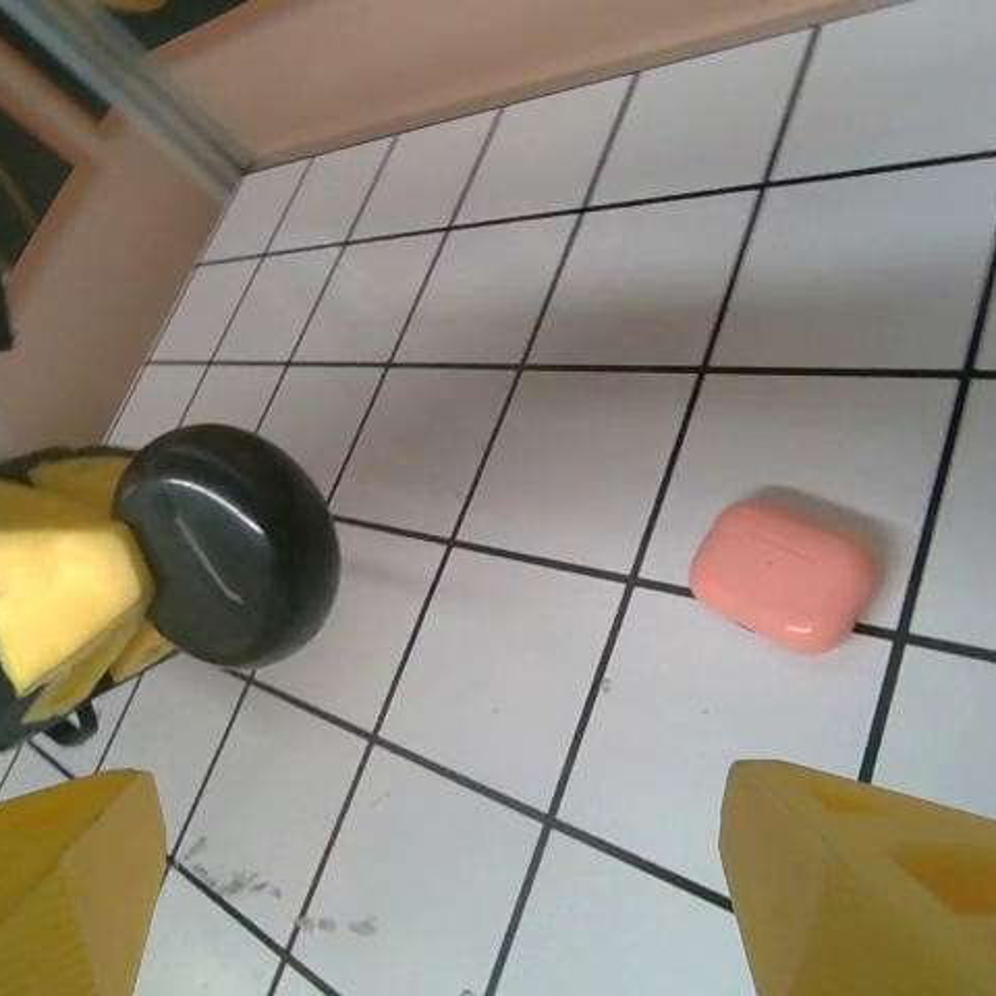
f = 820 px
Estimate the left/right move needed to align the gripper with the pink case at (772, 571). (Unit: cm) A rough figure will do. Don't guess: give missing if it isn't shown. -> right 12 cm
